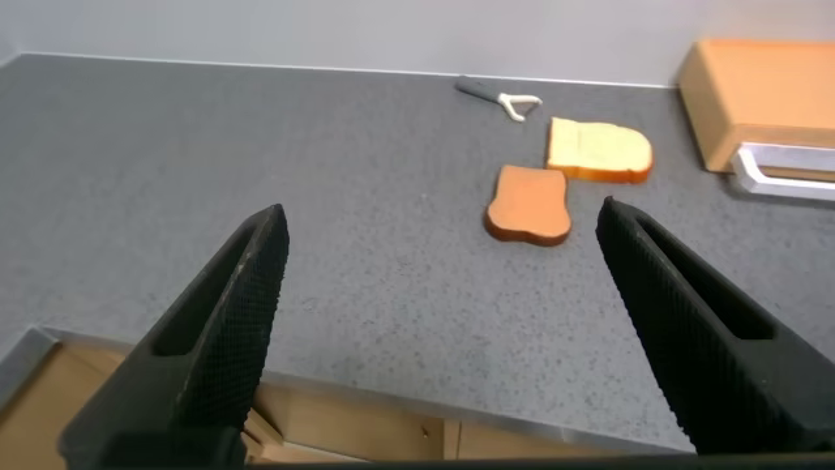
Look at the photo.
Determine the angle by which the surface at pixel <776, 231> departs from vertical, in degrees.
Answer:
90 deg
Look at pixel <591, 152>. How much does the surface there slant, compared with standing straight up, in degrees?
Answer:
89 deg
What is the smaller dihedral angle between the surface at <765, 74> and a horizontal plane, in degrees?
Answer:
0 deg
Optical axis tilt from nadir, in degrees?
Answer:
40 deg
